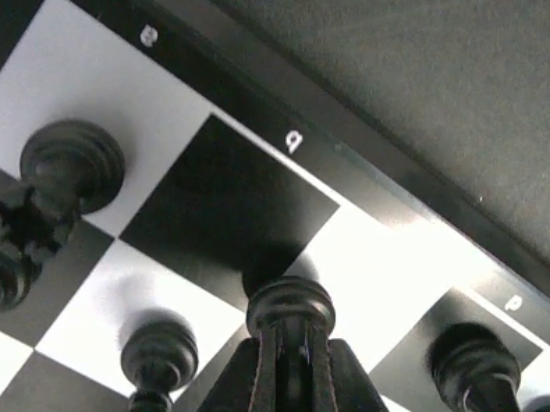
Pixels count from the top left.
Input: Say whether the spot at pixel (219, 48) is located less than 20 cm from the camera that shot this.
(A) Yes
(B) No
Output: A
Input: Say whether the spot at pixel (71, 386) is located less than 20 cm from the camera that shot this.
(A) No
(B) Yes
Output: B
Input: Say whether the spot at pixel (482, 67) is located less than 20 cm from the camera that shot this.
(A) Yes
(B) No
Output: A
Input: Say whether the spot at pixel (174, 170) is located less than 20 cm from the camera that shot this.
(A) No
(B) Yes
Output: B
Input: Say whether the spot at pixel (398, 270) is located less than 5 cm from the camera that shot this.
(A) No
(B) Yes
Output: A
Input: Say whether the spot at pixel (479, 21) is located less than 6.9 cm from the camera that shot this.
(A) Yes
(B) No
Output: B
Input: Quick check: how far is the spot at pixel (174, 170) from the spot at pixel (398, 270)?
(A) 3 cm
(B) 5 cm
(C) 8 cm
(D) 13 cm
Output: B
